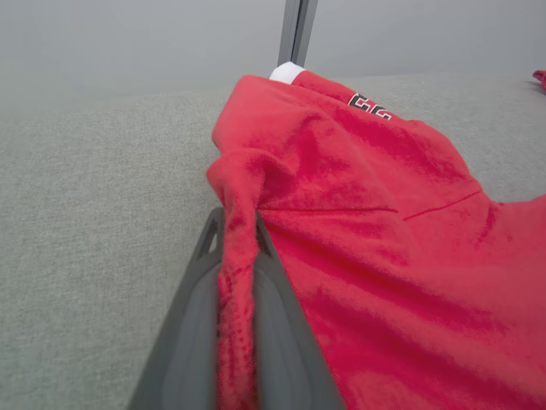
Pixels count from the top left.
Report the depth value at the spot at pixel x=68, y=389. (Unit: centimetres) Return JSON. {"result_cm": 11.1}
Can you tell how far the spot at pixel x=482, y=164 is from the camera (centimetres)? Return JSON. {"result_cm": 23.8}
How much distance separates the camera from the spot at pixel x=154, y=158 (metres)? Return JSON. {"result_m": 0.210}
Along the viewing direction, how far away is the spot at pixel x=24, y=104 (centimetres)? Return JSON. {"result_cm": 49.3}
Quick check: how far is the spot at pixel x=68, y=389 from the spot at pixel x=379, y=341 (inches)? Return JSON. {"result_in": 5.3}
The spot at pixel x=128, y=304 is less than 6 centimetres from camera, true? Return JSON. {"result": false}
